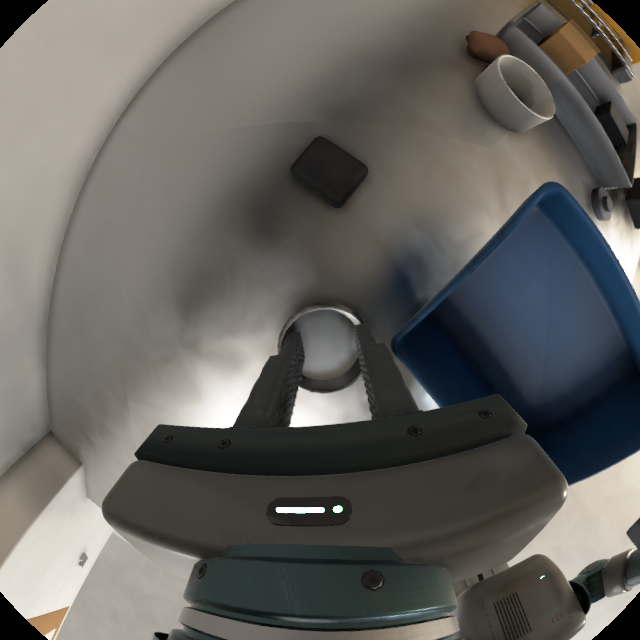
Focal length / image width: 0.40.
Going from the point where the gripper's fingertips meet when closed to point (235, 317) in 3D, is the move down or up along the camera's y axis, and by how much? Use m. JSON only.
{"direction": "up", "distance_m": 0.020}

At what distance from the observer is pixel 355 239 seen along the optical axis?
201 millimetres

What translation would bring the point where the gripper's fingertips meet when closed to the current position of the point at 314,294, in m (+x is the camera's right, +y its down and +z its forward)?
(-0.012, -0.039, 0.007)

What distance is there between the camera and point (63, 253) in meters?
0.200

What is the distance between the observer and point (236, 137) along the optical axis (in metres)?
0.176

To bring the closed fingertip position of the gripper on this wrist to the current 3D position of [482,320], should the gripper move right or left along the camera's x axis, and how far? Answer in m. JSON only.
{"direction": "right", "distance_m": 0.126}

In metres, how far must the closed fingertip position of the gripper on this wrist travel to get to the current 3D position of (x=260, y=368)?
0.075

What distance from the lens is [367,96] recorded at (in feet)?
0.536

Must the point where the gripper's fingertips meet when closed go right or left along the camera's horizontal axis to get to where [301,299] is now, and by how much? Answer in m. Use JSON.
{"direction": "left", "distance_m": 0.023}

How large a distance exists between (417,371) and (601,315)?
0.530 ft

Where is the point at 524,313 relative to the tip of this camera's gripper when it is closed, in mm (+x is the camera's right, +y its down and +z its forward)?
(152, -23, -55)

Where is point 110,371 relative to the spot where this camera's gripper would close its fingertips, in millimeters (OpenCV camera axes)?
(-276, 48, 34)

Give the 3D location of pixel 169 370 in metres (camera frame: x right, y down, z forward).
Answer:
(-0.163, 0.055, 0.237)

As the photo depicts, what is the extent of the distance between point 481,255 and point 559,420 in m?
0.192

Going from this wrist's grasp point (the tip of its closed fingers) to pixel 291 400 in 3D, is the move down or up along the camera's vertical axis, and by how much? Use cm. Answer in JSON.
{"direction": "down", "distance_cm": 2.8}

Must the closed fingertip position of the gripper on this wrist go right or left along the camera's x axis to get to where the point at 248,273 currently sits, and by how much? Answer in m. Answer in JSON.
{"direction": "left", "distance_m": 0.069}

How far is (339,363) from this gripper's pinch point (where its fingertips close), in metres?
0.030

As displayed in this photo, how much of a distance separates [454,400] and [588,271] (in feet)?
0.470

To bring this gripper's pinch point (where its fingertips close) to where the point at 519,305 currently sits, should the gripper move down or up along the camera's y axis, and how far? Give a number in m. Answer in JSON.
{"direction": "up", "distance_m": 0.029}

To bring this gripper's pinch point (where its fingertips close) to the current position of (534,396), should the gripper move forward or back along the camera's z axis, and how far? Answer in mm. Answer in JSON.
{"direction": "back", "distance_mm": 47}
